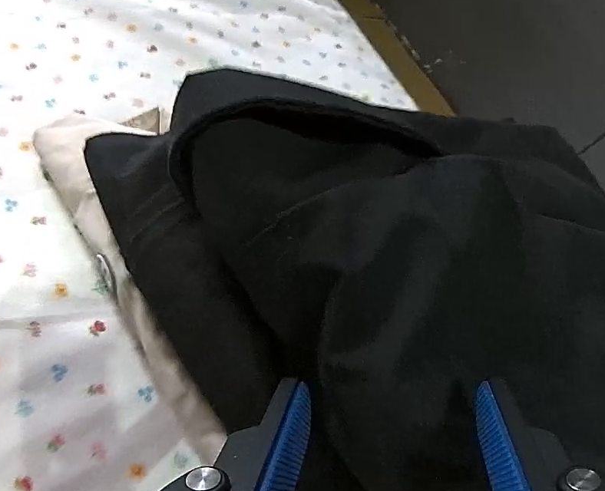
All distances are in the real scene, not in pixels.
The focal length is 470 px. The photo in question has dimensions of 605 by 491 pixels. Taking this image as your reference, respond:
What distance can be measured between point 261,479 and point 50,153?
0.631 ft

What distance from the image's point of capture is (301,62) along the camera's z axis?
32.9 centimetres

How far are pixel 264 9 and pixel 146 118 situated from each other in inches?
6.46

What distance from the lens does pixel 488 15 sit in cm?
102.6

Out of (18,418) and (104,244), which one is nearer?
(18,418)

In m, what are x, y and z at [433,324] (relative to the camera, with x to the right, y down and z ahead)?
(0.040, 0.024, 0.140)

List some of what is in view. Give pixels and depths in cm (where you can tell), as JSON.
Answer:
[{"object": "beige garment", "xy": [68, 163], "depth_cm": 20.4}, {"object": "large black garment", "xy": [464, 255]}]

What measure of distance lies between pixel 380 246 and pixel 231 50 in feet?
0.718

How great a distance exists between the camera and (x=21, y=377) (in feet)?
0.530

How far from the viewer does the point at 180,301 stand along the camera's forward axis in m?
0.163

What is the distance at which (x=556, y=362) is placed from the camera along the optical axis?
15.3cm

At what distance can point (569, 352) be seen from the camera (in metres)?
0.156

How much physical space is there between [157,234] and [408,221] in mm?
90

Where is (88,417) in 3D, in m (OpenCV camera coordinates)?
(-0.087, 0.065, 0.166)

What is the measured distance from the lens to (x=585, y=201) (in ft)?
0.707

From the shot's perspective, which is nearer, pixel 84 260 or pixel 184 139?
pixel 184 139

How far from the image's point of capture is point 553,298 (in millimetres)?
164

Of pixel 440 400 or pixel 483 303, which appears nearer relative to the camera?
pixel 440 400
